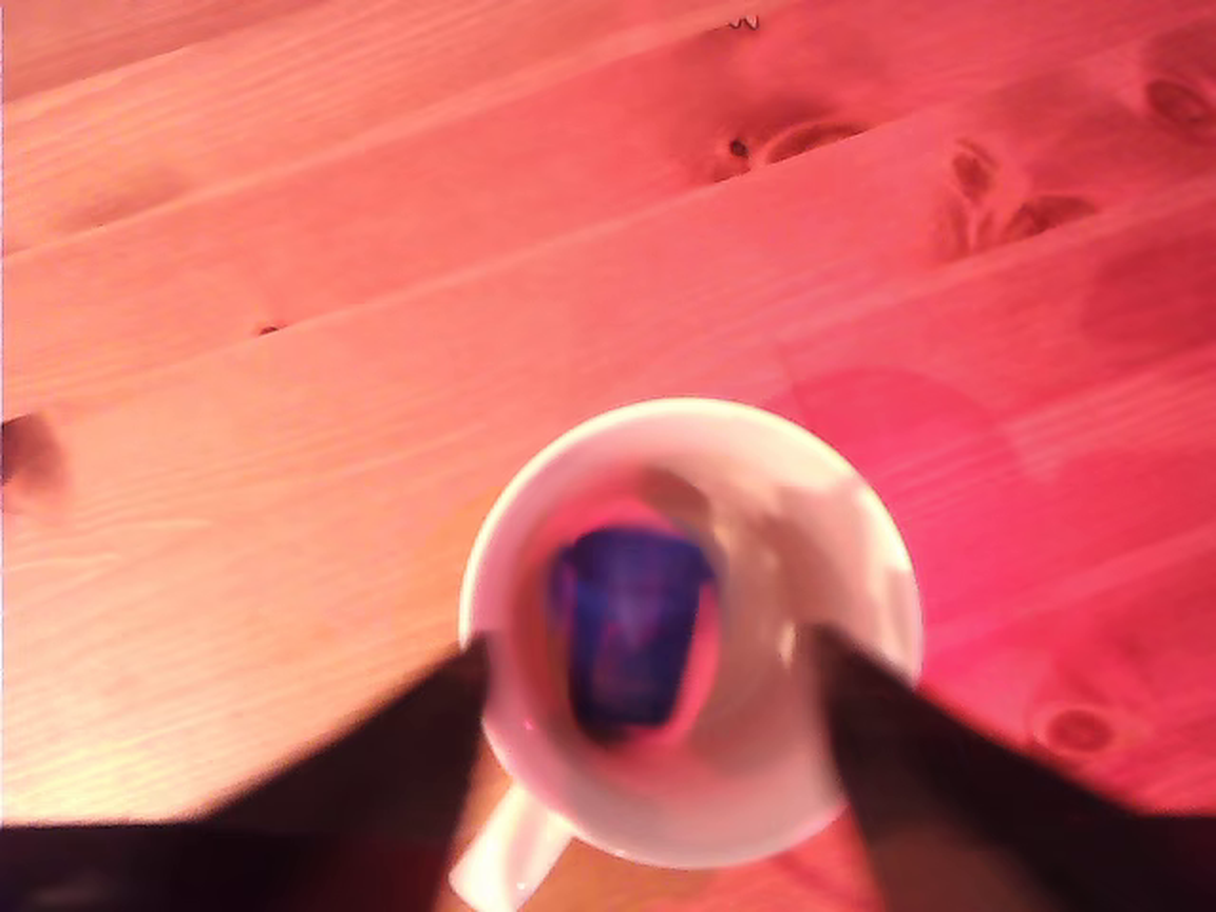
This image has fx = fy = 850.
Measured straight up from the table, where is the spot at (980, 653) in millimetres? 0
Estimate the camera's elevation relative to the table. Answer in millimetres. 236
